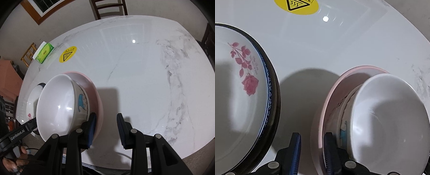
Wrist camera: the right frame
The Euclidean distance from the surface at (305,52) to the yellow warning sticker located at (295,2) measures 0.134 m.
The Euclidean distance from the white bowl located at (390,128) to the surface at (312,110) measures 0.105 m.
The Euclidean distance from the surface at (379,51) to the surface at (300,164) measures 0.286 m.
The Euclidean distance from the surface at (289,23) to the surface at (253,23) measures 0.062 m.
